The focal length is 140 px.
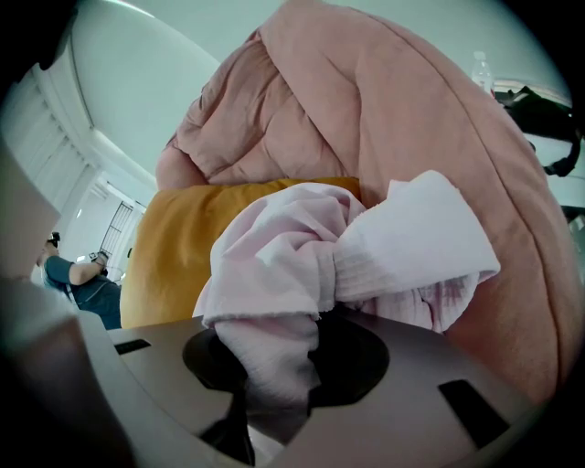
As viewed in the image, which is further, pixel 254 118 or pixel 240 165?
pixel 240 165

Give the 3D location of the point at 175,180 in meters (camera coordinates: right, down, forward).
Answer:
(-0.350, -0.164, 0.334)

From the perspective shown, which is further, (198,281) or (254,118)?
(254,118)

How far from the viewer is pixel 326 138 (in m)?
0.206

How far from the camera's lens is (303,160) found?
24.7cm

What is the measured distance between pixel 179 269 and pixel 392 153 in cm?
27.3

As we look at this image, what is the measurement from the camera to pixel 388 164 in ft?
0.318

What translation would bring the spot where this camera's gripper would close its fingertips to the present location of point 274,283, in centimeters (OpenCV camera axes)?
(-0.2, -2.6, -3.5)

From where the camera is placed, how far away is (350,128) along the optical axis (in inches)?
6.08

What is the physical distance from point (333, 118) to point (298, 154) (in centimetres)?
9.8

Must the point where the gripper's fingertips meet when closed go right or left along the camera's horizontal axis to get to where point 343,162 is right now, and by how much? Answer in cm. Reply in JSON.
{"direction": "right", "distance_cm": 9.9}

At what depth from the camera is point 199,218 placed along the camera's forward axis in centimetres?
19.4

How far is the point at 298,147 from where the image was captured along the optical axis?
24.0 centimetres

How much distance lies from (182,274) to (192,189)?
0.174m

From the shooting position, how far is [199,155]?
32.5 cm

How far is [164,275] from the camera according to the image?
0.154 meters

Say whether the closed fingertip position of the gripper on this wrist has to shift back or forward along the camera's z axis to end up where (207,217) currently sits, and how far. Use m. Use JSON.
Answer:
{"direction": "forward", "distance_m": 0.089}

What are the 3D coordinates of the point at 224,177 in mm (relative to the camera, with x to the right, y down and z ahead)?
(-191, -162, 359)

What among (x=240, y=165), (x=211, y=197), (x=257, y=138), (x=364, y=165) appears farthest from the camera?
(x=240, y=165)

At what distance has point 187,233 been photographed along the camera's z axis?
0.594 ft

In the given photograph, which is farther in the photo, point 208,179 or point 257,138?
point 208,179

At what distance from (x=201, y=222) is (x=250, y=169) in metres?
0.201

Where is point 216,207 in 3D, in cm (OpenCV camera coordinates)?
(-12.0, -4.2, 20.4)

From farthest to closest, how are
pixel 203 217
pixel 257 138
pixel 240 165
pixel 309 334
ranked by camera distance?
pixel 240 165 > pixel 257 138 > pixel 203 217 > pixel 309 334

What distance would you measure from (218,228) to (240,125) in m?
0.254

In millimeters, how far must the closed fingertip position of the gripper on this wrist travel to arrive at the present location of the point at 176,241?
185

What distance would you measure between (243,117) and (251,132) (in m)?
0.038
